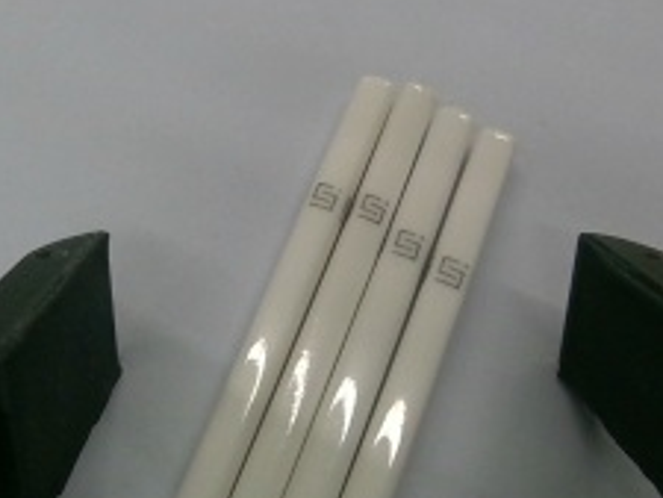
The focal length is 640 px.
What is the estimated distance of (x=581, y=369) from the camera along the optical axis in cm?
9.3

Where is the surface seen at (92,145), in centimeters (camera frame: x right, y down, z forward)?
(-4.6, -2.0, 12.0)

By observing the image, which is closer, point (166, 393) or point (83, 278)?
point (83, 278)

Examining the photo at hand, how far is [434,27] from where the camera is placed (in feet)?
0.456

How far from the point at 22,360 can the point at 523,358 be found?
0.252 ft

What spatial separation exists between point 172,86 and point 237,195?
0.030 meters

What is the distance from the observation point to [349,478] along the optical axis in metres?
0.092

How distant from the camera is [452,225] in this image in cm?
10.9

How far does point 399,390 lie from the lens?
9.6 centimetres

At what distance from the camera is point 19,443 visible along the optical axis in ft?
0.201

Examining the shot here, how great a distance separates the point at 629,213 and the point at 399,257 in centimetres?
4.7

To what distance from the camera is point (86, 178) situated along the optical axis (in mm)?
117

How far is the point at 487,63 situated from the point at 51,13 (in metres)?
0.095

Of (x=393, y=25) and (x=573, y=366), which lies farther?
(x=393, y=25)

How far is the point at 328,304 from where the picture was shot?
0.102 meters

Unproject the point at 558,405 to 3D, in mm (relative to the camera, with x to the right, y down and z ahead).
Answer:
(35, 24, 104)

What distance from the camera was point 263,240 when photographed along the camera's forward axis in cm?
11.3

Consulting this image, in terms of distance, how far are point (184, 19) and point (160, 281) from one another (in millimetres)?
62

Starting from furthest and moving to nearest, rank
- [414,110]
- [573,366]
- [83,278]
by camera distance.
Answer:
[414,110] → [573,366] → [83,278]

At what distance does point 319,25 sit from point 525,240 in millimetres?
63

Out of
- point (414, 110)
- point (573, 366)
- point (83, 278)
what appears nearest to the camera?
point (83, 278)

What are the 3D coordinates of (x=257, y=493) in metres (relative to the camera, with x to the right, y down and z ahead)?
(-0.010, 0.034, 0.089)
